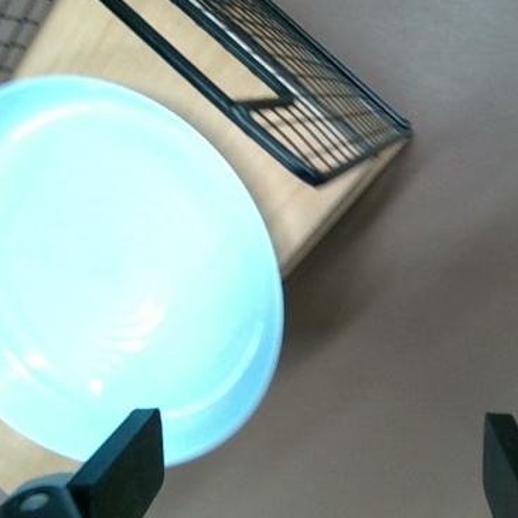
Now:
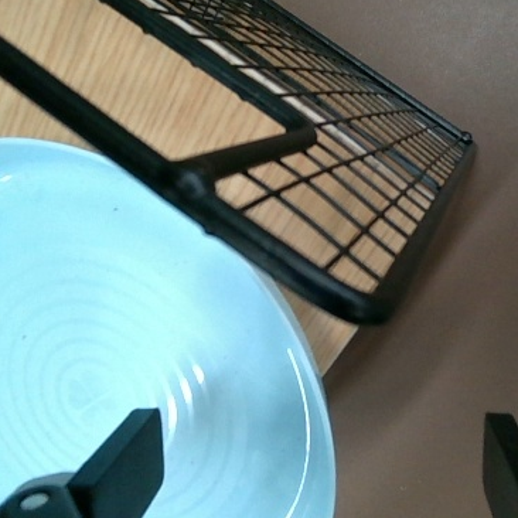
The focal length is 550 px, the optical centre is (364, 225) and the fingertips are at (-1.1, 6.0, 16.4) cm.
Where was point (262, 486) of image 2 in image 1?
[233, 334]
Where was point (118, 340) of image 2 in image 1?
[136, 231]
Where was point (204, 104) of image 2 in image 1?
[220, 71]
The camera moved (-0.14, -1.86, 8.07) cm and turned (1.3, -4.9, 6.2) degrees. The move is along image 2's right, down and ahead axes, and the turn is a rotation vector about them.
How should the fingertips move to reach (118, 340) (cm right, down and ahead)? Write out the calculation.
Match in image 1: (136, 231)
Lens distortion: small
With the camera's turn undone = (136, 231) rotated by (-1.3, 4.9, -6.2) degrees = (192, 264)
Shift in y = 264 - 340 = -76 px
Pixels from centre = 264 - 225 = 39 px
Depth = (focal length × move down - pixels from centre × move ahead) / shift = (550 × (-1.86) - 39 × 8.07) / (-76) = (-1023 - 314.73) / (-76) = -1337.73 / (-76) = 17.6 cm
Right of the camera = (x - centre x) × depth / focal length = (118 - 364) × 17.6 / 550 = -7.9 cm
Down from the camera = (y - centre y) × depth / focal length = (340 - 225) × 17.6 / 550 = 3.7 cm
From the fingertips = (right, down, depth) - fingertips = (-7.9, 3.7, 17.6) - (-1.1, 6.0, 16.4) = (-6.8, -2.3, 1.2) cm
Would the fingertips close on that exact spot? no
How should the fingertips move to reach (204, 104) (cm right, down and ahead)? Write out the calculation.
Match in image 1: (220, 71)
Lens distortion: small
With the camera's turn undone = (220, 71) rotated by (-1.3, 4.9, -6.2) degrees = (255, 101)
Shift in x = 255 - 204 = 51 px
Pixels from centre = 255 - 364 = -109 px
Depth = (focal length × move right - pixels from centre × move ahead) / shift = (550 × (-0.14) - (-109) × 8.07) / 51 = (-77 - (-879.63)) / 51 = 802.63 / 51 = 15.7 cm
Right of the camera = (x - centre x) × depth / focal length = (204 - 364) × 15.7 / 550 = -4.6 cm
Down from the camera = (y - centre y) × depth / focal length = (104 - 225) × 15.7 / 550 = -3.5 cm
From the fingertips = (right, down, depth) - fingertips = (-4.6, -3.5, 15.7) - (-1.1, 6.0, 16.4) = (-3.5, -9.5, -0.7) cm
Would the fingertips close on that exact spot? no
